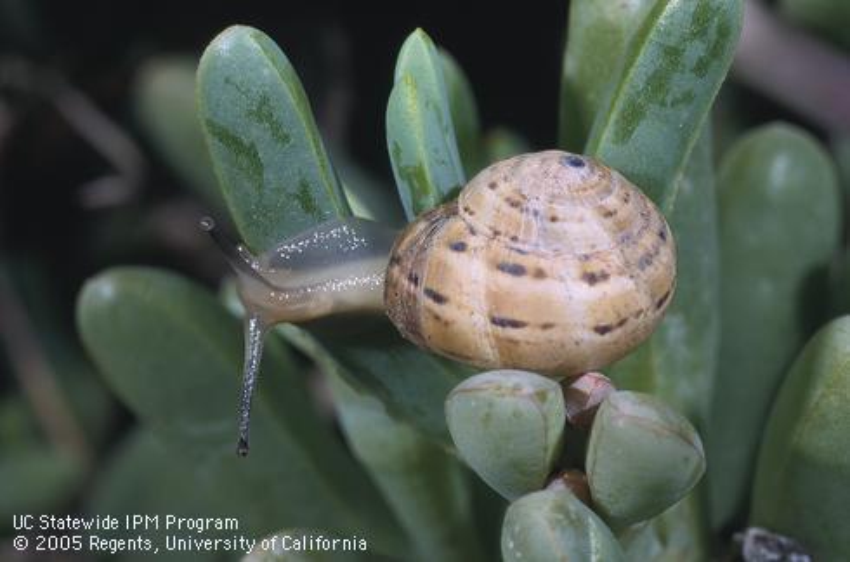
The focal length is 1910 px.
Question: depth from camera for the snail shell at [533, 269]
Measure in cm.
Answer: 9.8 centimeters

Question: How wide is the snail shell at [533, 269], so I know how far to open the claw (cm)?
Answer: 1.5 centimeters

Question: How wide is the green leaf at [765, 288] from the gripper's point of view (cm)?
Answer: 0.6 centimeters

